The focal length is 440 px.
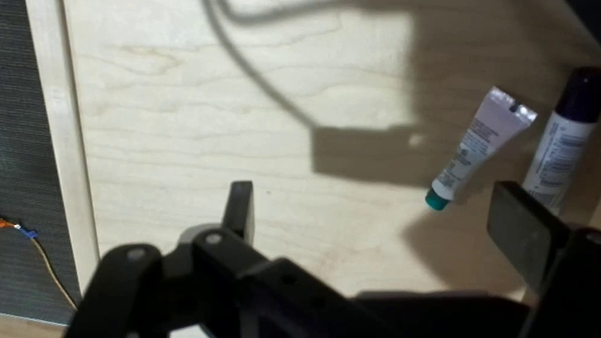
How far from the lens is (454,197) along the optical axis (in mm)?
246

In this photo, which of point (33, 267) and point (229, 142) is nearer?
point (229, 142)

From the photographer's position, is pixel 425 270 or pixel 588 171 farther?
pixel 425 270

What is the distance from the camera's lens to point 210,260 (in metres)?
0.11

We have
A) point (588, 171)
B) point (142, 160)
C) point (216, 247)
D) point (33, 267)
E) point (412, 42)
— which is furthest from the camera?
point (33, 267)

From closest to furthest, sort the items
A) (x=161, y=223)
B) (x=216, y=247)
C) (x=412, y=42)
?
(x=216, y=247) < (x=412, y=42) < (x=161, y=223)

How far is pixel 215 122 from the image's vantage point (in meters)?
0.25

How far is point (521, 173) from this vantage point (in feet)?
0.77

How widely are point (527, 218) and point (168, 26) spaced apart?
0.18m

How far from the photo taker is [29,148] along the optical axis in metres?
1.19

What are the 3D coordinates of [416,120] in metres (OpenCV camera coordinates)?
(0.060, -0.025, 0.228)

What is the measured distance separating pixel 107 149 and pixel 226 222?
6.73 inches

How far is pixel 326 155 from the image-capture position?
0.25m

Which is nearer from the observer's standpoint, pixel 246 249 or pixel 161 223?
pixel 246 249

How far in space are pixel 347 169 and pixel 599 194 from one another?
132 millimetres

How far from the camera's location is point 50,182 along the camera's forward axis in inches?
49.02

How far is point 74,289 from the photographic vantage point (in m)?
1.47

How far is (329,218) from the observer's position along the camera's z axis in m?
0.27

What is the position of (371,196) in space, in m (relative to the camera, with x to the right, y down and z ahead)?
(0.041, 0.016, 0.256)

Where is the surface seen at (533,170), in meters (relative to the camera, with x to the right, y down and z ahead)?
(0.117, 0.000, 0.222)

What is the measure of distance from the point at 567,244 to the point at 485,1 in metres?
0.12

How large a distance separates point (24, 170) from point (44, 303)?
1.852 ft

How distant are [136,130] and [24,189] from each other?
48.90 inches
